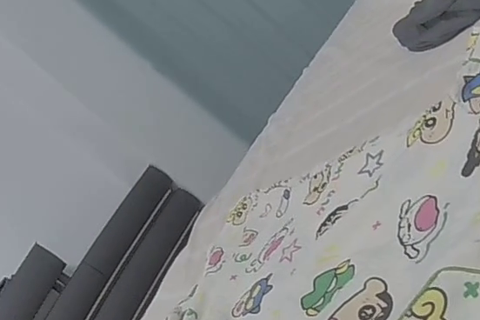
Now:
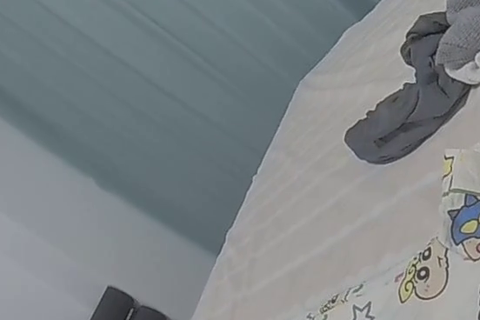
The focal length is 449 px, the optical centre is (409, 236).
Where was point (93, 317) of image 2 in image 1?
[130, 193]
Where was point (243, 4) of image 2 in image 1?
out of view
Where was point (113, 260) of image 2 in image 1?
[158, 141]
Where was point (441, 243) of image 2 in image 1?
[451, 98]
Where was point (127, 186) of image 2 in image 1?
[182, 72]
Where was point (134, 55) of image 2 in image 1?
out of view
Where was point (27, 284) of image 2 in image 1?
[73, 153]
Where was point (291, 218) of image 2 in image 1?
[331, 98]
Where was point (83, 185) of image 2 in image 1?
[140, 66]
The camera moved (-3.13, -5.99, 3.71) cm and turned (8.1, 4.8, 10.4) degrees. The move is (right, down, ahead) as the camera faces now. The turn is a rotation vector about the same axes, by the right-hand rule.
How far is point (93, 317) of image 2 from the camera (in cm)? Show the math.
In image 1: (130, 193)
Lens distortion: too large to triangulate
Estimated depth ~ 177.9 cm
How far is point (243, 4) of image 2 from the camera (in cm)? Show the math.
In image 1: out of view, so can't triangulate
Estimated depth ~ 143.0 cm
